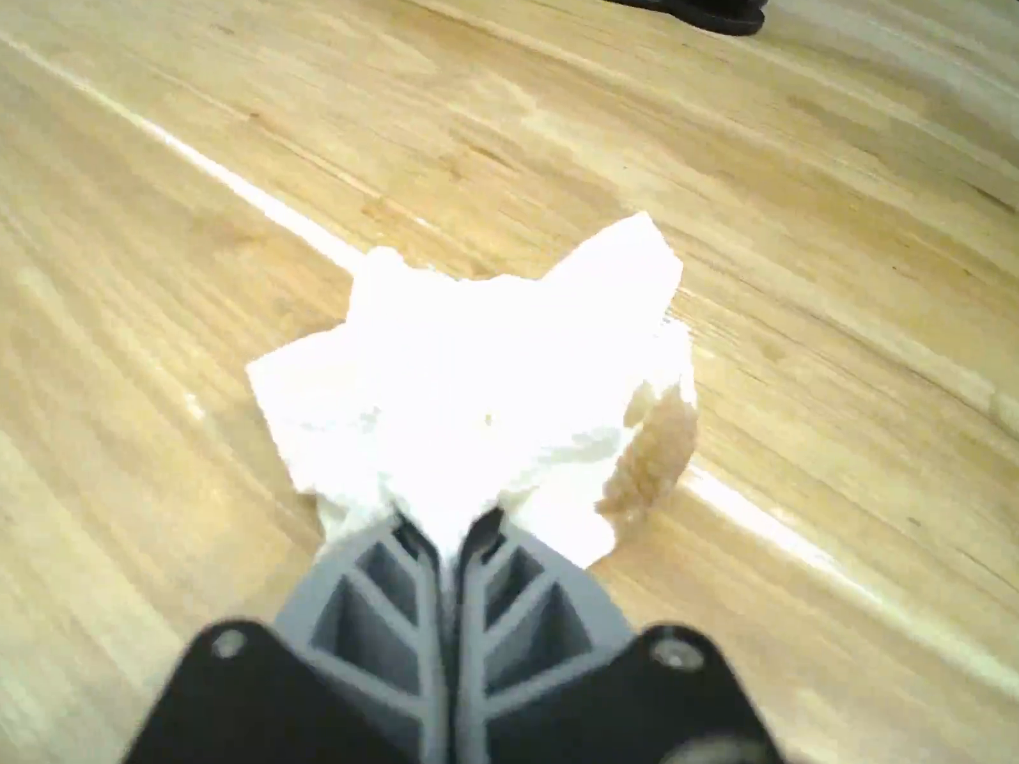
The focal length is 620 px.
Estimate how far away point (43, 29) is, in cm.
26.2
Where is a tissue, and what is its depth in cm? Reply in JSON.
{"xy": [541, 400], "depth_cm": 11.7}
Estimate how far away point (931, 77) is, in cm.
33.4
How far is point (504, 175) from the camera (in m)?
0.207
